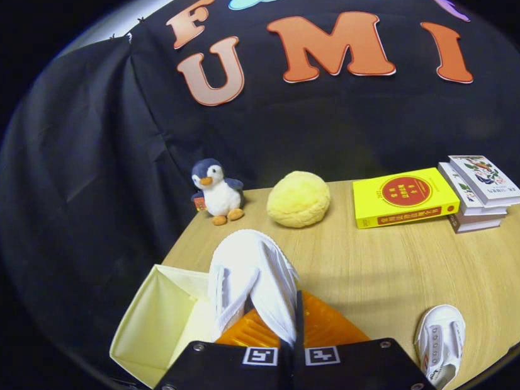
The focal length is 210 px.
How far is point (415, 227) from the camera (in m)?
0.424
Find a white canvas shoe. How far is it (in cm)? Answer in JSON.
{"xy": [442, 326], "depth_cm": 20.2}
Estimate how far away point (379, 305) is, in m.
0.310
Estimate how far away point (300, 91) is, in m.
0.569
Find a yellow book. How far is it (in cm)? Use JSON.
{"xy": [412, 195], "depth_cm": 44.4}
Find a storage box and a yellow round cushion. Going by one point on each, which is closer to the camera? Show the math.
Storage box: at (168, 320), depth ≈ 28.4 cm
Yellow round cushion: at (299, 194), depth ≈ 47.1 cm
Comparison: 28.4 < 47.1
Closer: storage box
